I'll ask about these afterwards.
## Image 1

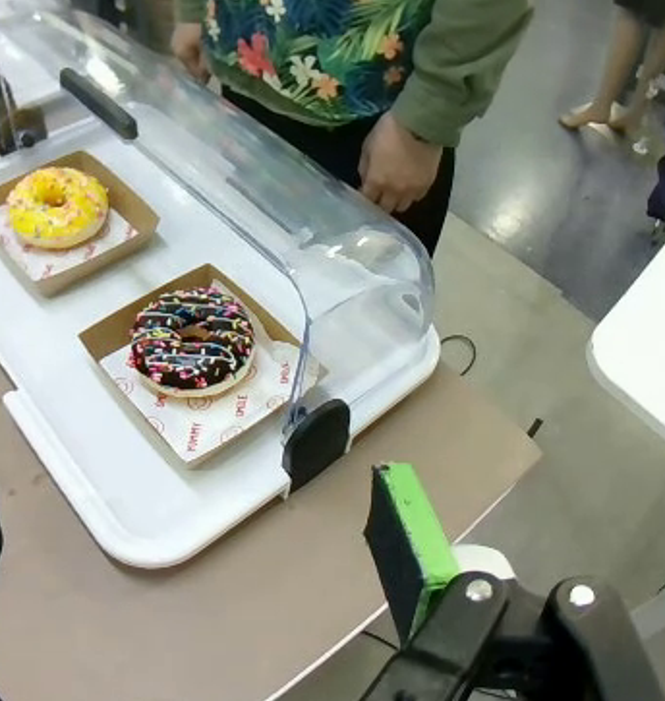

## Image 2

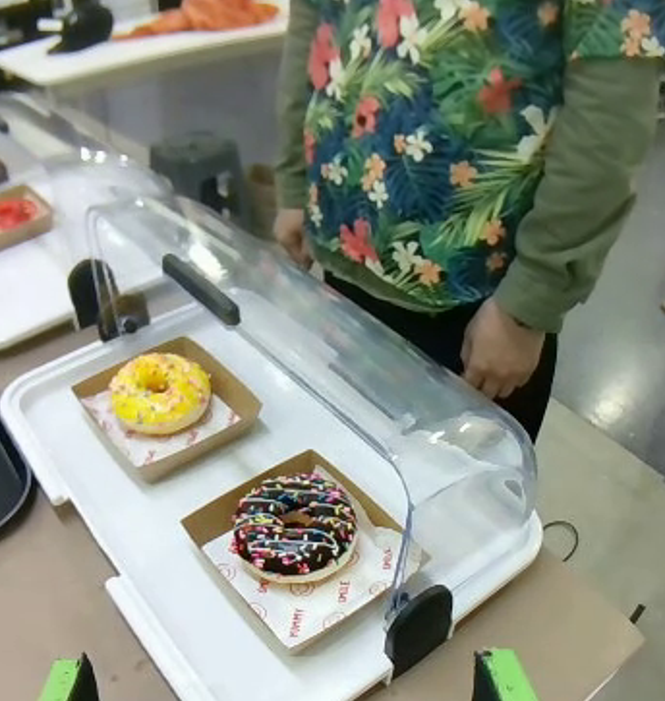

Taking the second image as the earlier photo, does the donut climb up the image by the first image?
yes
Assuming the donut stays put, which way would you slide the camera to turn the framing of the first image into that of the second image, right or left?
left
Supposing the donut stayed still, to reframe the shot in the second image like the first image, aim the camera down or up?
down
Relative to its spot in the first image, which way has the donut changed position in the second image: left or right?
right
